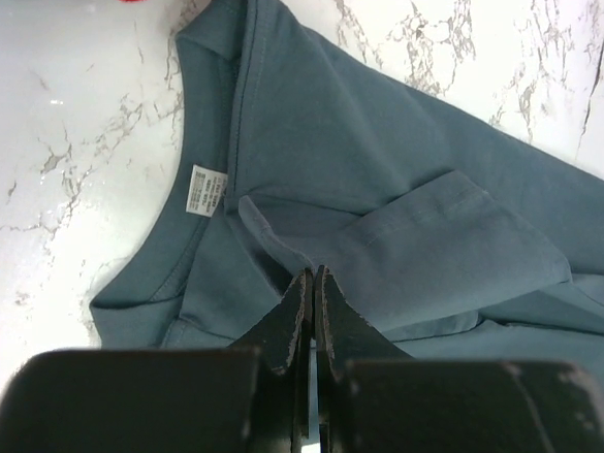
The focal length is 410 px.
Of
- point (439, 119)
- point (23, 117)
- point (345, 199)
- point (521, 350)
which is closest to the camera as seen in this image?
point (23, 117)

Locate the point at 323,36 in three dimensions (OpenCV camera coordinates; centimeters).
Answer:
(1.4, -12.0, 25.5)

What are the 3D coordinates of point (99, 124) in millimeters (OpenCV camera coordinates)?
(-106, -53, 214)

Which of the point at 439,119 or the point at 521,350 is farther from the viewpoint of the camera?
the point at 521,350

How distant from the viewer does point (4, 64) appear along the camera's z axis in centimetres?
19.9

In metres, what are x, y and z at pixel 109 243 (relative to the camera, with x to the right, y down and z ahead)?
(-0.102, 0.009, 0.218)

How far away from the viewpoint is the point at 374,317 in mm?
224

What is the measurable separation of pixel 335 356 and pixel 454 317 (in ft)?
0.756

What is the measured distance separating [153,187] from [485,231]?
206 mm

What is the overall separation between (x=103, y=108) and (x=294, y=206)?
0.115 metres

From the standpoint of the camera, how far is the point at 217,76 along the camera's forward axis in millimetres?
233

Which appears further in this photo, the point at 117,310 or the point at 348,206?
the point at 348,206

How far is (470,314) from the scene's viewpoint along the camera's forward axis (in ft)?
0.923

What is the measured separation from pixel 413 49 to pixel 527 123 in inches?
4.66

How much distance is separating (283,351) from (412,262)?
180 mm

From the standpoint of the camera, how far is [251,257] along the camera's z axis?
0.221 metres

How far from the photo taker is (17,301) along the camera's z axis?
0.672ft

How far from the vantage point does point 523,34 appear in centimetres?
31.4

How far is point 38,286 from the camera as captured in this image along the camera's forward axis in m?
0.208

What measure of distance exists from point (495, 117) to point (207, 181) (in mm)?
224

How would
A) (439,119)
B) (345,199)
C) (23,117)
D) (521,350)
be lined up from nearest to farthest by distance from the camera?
(23,117)
(345,199)
(439,119)
(521,350)

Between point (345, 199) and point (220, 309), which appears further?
point (345, 199)

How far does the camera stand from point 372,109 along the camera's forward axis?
0.254m
